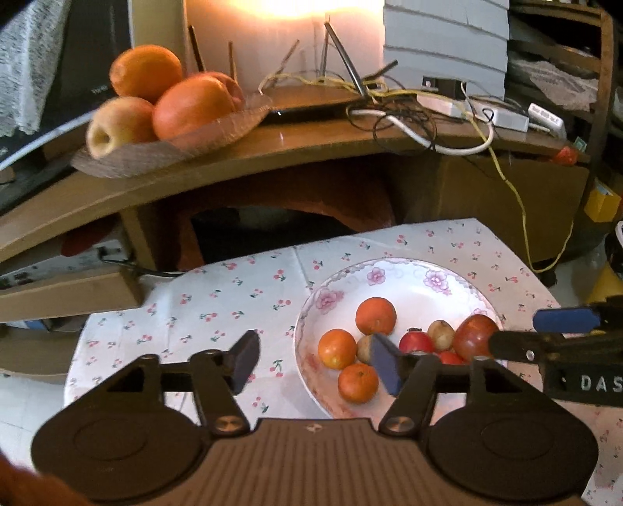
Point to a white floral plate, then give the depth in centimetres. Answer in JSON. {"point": [405, 272], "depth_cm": 28.1}
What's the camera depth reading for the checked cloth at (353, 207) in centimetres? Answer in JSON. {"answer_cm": null}
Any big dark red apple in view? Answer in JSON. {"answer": true}
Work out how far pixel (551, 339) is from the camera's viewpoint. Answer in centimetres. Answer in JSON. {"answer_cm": 10.6}
